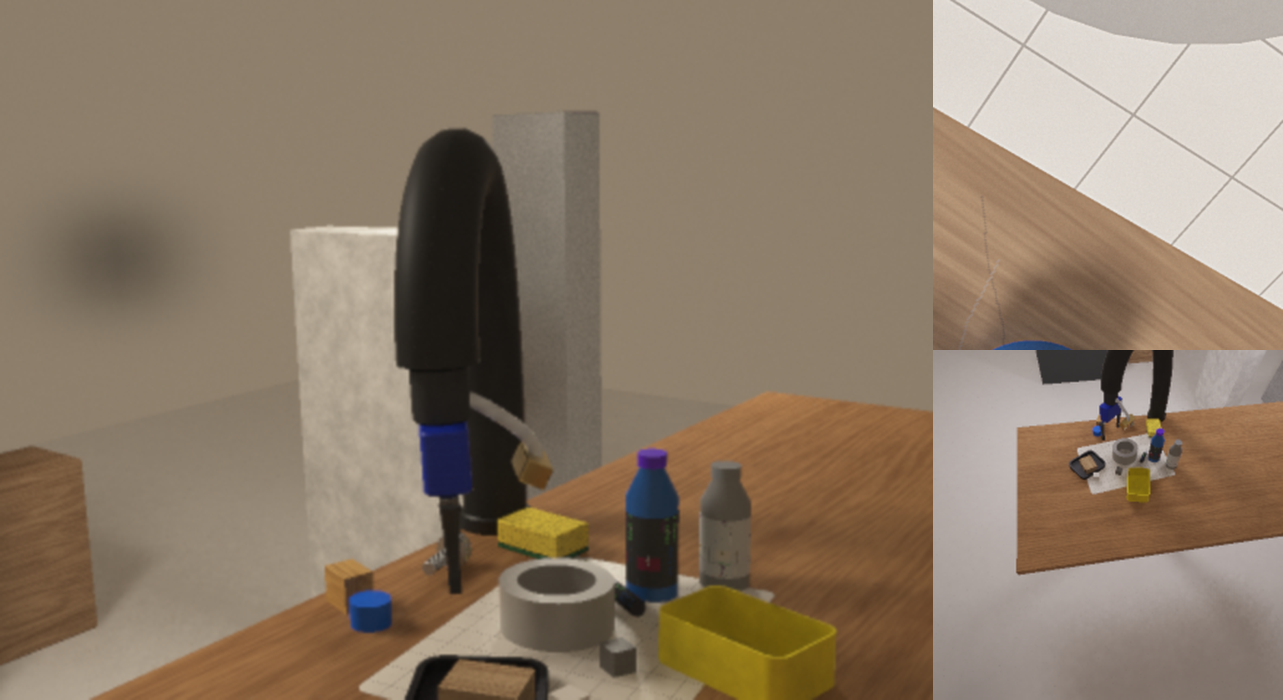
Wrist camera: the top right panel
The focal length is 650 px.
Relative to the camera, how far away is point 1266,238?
0.178 metres

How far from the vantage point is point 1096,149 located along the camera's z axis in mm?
160

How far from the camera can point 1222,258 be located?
180 mm

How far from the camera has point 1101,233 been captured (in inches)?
6.82

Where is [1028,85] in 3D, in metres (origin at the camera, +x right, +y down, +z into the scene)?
(-0.019, -0.021, 0.150)

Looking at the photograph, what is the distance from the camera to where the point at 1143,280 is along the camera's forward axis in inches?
7.17

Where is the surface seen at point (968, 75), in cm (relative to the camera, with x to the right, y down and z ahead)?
(-3.2, -2.3, 14.7)

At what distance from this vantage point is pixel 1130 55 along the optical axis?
0.488ft

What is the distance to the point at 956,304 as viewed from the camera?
18.0 centimetres

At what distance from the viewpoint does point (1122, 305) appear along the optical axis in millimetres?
186

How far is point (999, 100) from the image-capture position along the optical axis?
0.151 m

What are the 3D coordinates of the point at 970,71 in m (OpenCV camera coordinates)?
(-0.032, -0.024, 0.147)
